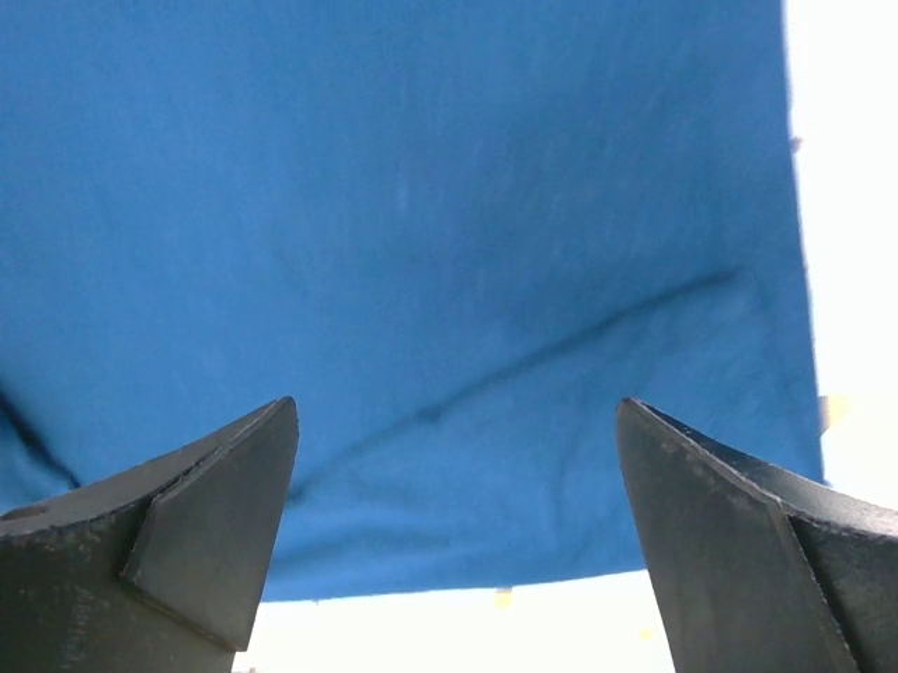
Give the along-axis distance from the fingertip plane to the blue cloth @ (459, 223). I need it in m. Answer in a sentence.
The remaining forward travel before the fingers are even with the blue cloth @ (459, 223) is 0.085 m.
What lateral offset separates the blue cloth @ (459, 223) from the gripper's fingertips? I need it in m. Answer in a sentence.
Lining my fingers up with the blue cloth @ (459, 223) takes a sideways move of 0.001 m right.
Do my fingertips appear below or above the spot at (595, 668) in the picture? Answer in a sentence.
The fingertips appear above the spot at (595, 668) in the picture.
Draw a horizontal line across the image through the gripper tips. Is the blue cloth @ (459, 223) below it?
No.
